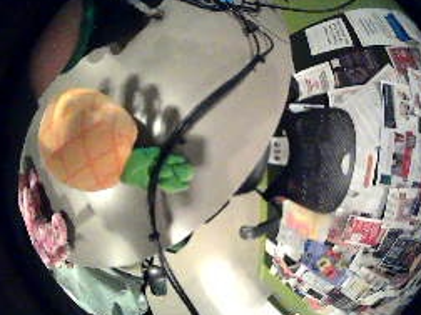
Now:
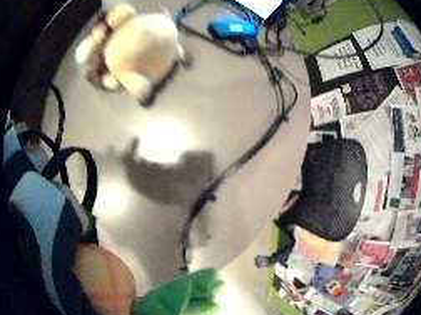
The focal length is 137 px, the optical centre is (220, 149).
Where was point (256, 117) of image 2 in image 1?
[227, 61]
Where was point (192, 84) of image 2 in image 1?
[163, 32]
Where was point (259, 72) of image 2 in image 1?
[233, 25]
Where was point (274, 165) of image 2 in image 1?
[249, 111]
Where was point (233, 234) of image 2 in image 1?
[204, 186]
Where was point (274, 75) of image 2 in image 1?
[248, 26]
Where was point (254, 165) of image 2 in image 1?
[225, 107]
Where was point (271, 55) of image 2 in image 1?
[247, 12]
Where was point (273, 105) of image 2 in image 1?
[247, 52]
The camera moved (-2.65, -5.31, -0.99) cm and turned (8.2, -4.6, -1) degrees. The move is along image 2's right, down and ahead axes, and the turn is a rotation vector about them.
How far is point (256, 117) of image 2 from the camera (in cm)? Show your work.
Match in image 1: (227, 61)
Lens distortion: too large to triangulate
Depth by eye ≈ 19.5 cm
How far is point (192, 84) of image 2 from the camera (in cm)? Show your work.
Match in image 1: (163, 32)
Lens distortion: too large to triangulate
Depth by eye ≈ 16.4 cm
